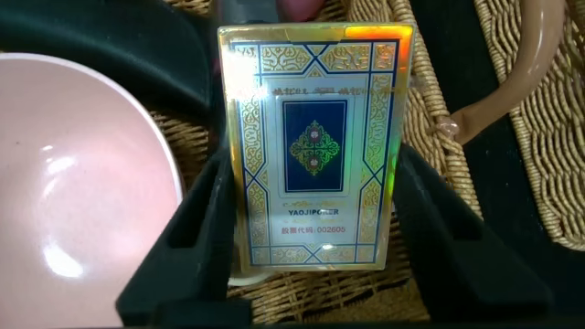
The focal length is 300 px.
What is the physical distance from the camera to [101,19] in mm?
174

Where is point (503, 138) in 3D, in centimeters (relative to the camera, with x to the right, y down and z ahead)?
(16.7, -1.9, 22.5)

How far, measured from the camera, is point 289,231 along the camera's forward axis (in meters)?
0.118

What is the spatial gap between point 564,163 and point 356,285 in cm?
16.0

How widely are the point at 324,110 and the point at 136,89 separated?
0.448 ft

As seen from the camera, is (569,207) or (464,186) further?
(569,207)

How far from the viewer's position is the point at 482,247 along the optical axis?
75mm

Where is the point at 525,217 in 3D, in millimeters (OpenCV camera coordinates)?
(177, 40, 216)

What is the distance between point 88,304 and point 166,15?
0.186 metres

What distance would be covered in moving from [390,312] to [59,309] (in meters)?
0.204

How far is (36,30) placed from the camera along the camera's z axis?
170 millimetres

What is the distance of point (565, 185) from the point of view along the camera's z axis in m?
0.197

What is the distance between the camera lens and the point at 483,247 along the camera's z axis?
0.075m

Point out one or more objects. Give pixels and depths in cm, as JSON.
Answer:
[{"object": "pink bowl", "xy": [74, 183], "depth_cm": 19.3}, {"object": "flat cream box", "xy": [312, 145], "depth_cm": 10.4}]

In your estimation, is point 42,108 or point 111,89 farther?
point 42,108

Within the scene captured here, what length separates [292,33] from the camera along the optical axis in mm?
90

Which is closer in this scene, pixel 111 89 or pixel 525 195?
pixel 111 89

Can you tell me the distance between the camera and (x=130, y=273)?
18.7cm
